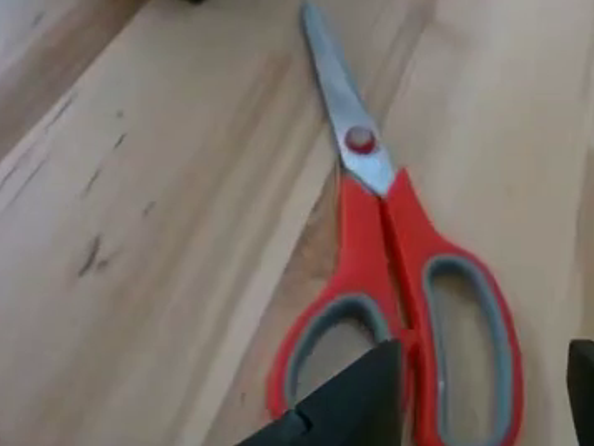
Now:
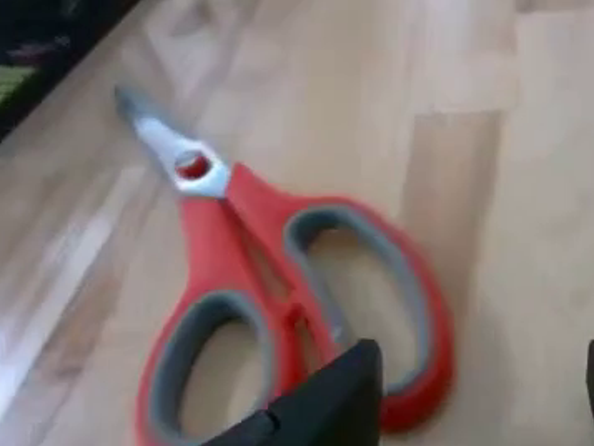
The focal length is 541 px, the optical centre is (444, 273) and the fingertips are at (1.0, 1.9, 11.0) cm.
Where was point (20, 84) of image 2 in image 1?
out of view
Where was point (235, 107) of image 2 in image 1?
[438, 67]
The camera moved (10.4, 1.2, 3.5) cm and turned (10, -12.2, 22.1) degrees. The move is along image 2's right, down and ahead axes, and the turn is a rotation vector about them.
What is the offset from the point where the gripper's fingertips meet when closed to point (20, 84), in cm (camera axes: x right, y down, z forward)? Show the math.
Match in image 1: out of view, so can't triangulate
Depth by eye ≈ 22.3 cm
Right of the camera ≈ -17.7 cm
Down from the camera ≈ -7.9 cm
From the fingertips = (right, down, depth) - fingertips = (-17.7, -7.9, 22.3) - (1.0, 1.9, 11.0) = (-18.7, -9.8, 11.3) cm
If I closed now, would that point be between the fingertips? no
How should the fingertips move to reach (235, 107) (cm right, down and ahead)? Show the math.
Match in image 1: (438, 67)
Lens distortion: small
Without the rotation = (438, 67) rotated by (-10, 12.2, -22.1) degrees = (492, 161)
Disparity in x = 492 - 235 = 257 px
Pixels from centre = 492 - 444 = 48 px
Depth = (focal length × move right - pixels from centre × move ahead) / disparity = (541 × 10.4 - 48 × 3.5) / 257 = (5626.4 - 168) / 257 = 5458.4 / 257 = 21.2 cm
Right of the camera = (x - centre x) × depth / focal length = (235 - 444) × 21.2 / 541 = -8.2 cm
Down from the camera = (y - centre y) × depth / focal length = (107 - 273) × 21.2 / 541 = -6.5 cm
From the fingertips = (right, down, depth) - fingertips = (-8.2, -6.5, 21.2) - (1.0, 1.9, 11.0) = (-9.2, -8.4, 10.2) cm
If I closed now, would that point be between the fingertips? no
